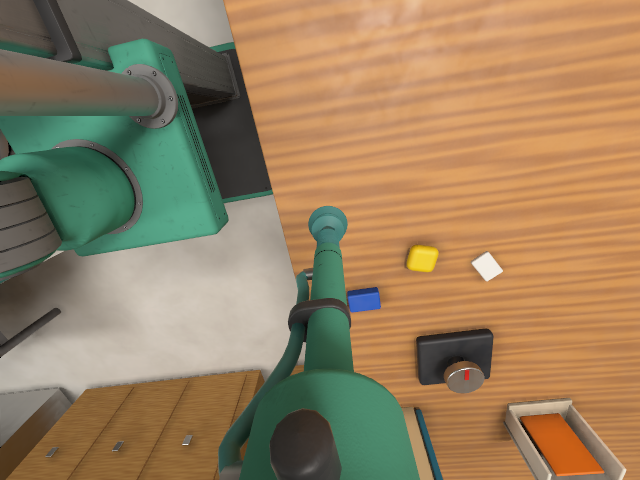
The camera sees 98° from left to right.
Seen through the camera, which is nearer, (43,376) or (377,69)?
(377,69)

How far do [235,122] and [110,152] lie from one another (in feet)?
2.116

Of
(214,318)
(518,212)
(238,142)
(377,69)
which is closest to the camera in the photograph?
(377,69)

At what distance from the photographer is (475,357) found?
22.46 inches

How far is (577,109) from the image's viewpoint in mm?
400

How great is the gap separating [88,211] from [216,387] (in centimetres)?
178.6

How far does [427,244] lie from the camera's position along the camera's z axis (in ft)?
1.624

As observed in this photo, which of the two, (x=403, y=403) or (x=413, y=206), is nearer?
(x=413, y=206)

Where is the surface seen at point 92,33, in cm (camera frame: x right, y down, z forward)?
(-32.5, -29.5, 39.4)

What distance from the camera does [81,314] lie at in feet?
5.848

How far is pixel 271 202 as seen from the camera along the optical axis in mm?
1438

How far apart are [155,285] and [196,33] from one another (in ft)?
4.402

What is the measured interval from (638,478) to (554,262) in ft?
2.692

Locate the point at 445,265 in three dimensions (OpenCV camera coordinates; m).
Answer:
(0.233, 0.047, 0.511)

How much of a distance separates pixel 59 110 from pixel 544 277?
0.748 metres

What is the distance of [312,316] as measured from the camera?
0.117 metres

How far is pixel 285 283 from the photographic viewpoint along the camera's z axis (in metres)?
1.641

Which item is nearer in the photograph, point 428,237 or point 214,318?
point 428,237

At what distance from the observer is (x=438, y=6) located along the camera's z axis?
1.170 ft

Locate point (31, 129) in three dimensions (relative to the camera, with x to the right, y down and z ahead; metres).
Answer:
(-0.480, -0.184, 0.459)

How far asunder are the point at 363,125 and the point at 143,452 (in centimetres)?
204.4

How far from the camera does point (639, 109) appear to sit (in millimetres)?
398

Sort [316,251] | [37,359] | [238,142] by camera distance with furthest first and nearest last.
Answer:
[37,359] → [238,142] → [316,251]
